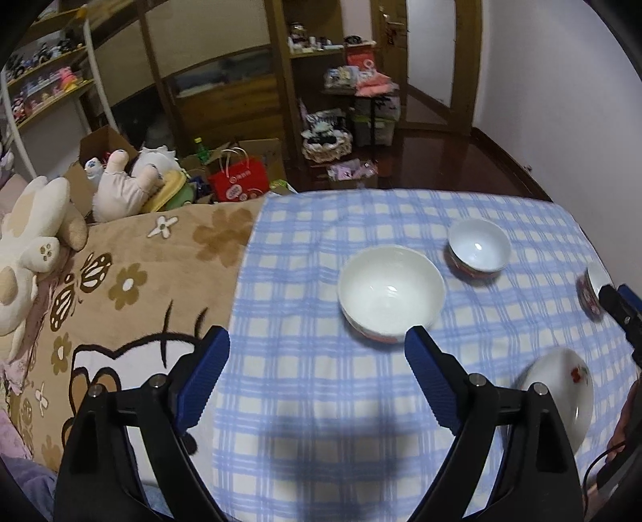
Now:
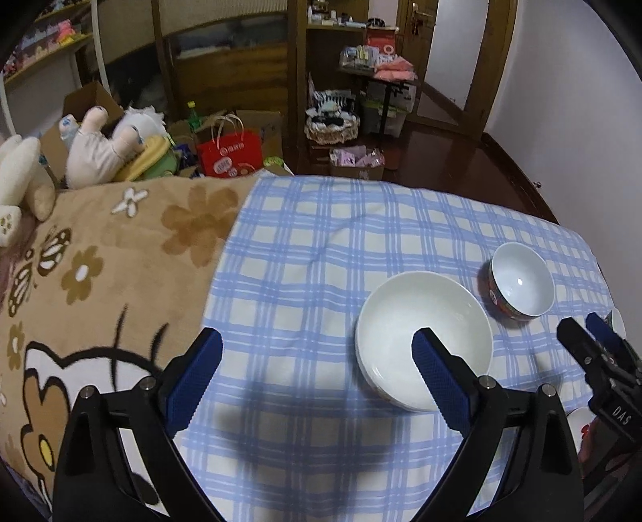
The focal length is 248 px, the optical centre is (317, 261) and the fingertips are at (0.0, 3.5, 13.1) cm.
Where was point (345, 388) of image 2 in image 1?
[338, 335]
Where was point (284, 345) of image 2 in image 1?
[293, 309]
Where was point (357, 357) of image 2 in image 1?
[344, 312]
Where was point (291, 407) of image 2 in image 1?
[300, 351]
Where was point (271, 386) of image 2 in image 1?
[285, 337]
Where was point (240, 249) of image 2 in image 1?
[257, 250]
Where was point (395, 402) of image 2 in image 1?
[377, 336]
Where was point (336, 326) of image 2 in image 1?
[330, 294]
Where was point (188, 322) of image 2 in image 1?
[223, 304]
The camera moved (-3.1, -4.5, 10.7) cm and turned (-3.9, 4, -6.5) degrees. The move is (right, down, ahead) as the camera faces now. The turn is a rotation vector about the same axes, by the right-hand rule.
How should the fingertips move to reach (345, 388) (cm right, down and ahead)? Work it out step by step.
In image 1: (338, 335)
Lens distortion: too large to triangulate
Depth by eye ≈ 21.5 cm
Right of the camera ≈ 2.7 cm
Down from the camera ≈ 12.1 cm
From the fingertips = (right, down, depth) − fingertips = (2.7, 12.1, 21.5) − (0.0, 3.5, 13.1) = (2.7, 8.6, 8.4) cm
Would closing now pinch that exact spot? no
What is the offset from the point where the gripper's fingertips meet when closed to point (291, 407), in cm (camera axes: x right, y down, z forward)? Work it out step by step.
In image 1: (300, 351)
Lens distortion: too large to triangulate
Depth by eye ≈ 20.1 cm
Right of the camera ≈ -2.5 cm
Down from the camera ≈ 13.6 cm
From the fingertips = (right, down, depth) − fingertips = (-2.5, 13.6, 20.1) − (0.0, 3.5, 13.1) = (-2.5, 10.1, 7.0) cm
Would closing now pinch that exact spot? no
